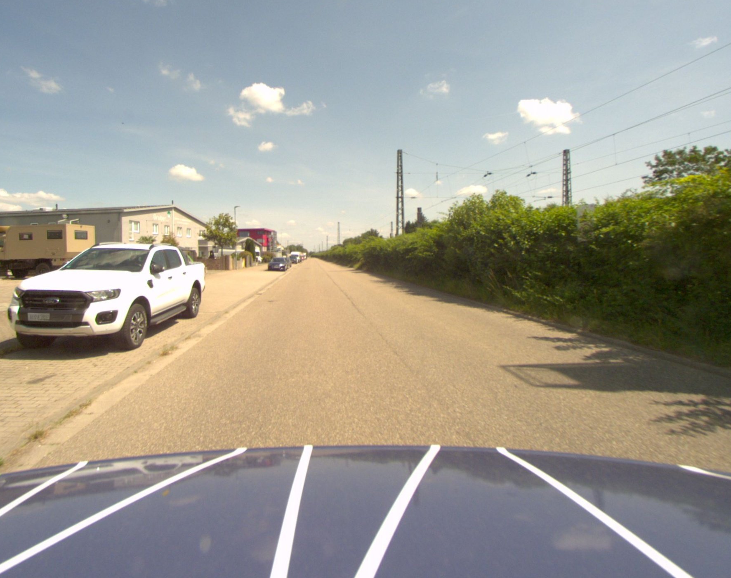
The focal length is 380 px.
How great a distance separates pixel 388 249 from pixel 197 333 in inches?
766

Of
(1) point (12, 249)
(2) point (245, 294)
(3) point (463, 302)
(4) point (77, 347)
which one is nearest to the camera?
(4) point (77, 347)

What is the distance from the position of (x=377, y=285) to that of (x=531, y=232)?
9.99 meters

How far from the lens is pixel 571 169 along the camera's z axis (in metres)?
36.5

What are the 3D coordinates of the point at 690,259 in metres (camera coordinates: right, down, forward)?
(4.71, -0.47, 6.36)

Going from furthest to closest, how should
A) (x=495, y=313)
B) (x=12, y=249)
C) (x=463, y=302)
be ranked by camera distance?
(x=12, y=249)
(x=463, y=302)
(x=495, y=313)

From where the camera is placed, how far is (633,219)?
7.90 m

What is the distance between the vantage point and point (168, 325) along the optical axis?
23.8ft

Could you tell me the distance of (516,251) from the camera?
10354 mm

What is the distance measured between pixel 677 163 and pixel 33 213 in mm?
65865

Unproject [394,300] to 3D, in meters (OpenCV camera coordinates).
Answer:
(0.87, 0.37, 13.38)

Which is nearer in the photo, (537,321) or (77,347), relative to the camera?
(77,347)

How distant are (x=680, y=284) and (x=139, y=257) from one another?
9.27m

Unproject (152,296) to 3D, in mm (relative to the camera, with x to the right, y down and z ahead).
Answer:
(-3988, 149, 6490)

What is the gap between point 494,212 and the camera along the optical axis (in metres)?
13.5

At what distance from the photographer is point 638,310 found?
726 cm

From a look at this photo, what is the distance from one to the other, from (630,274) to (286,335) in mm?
6405

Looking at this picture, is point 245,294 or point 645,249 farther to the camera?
point 245,294

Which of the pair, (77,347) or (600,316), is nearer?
(77,347)

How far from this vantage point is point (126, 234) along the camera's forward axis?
35.7 meters

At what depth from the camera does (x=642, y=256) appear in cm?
704

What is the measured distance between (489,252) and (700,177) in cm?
3946

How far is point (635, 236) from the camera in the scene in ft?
21.9
